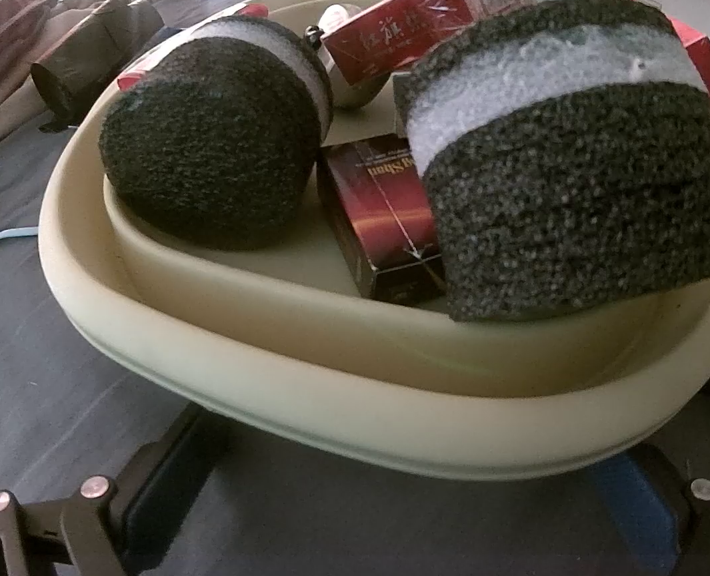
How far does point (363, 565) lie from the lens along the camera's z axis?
0.297 feet

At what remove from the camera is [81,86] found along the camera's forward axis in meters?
0.152

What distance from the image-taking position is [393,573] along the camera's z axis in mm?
89

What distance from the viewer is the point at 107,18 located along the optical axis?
165 mm

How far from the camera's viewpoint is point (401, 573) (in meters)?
0.089

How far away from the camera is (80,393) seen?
12.3cm

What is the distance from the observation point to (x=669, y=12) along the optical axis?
1.070 metres
